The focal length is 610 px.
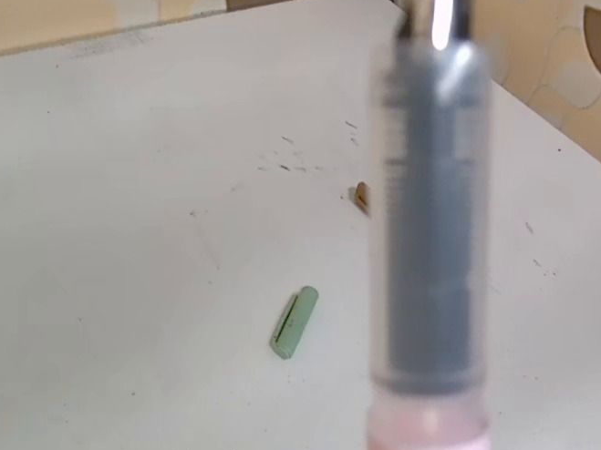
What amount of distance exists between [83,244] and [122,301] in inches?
2.18

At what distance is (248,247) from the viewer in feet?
1.582

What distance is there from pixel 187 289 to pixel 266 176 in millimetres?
135

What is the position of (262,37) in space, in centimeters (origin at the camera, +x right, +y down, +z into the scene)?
(-3.1, -17.5, 70.4)

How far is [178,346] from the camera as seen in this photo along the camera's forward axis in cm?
41.0

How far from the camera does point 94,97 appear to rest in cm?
58.6

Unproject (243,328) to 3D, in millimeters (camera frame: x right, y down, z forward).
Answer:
(-35, 68, 425)

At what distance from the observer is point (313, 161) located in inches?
22.30

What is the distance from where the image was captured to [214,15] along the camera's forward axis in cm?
72.1

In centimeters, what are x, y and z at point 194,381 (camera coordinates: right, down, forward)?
(-6.3, 9.3, 39.2)

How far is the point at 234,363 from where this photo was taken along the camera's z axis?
40.5cm

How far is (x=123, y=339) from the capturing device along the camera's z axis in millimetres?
409

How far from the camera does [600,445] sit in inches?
15.20

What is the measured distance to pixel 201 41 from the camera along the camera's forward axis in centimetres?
67.9
